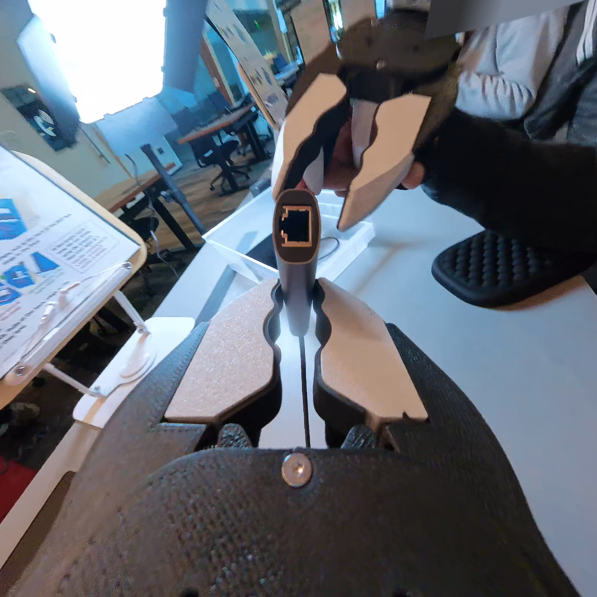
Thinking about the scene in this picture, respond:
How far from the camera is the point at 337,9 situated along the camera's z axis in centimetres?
407.8

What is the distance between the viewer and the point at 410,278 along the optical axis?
0.405 meters

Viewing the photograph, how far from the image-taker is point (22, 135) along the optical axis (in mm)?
3444

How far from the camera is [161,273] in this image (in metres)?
2.387

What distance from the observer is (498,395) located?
25.8cm

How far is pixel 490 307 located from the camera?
1.063 ft

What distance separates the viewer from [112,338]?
1891 mm

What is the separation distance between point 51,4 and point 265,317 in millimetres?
579

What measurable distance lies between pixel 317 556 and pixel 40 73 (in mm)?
628

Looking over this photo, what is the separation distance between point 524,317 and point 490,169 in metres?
0.178

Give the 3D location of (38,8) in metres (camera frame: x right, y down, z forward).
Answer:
(-0.354, -0.395, 0.340)

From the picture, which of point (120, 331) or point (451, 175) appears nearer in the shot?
point (451, 175)

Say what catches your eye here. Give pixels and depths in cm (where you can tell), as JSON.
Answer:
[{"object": "slim grey USB hub", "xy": [295, 232], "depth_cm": 8.9}, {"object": "dark sleeve", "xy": [516, 181], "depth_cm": 26.1}, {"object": "thin black cable", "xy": [338, 242]}, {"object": "clear tray", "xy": [355, 248]}, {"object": "white stand", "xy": [136, 361], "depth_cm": 48.6}]

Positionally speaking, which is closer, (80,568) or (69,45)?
(80,568)

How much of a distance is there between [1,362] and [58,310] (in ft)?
0.266

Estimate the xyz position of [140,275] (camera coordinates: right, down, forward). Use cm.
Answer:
(-156.8, -23.2, 247.9)

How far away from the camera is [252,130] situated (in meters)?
3.729

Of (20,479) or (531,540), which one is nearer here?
(531,540)
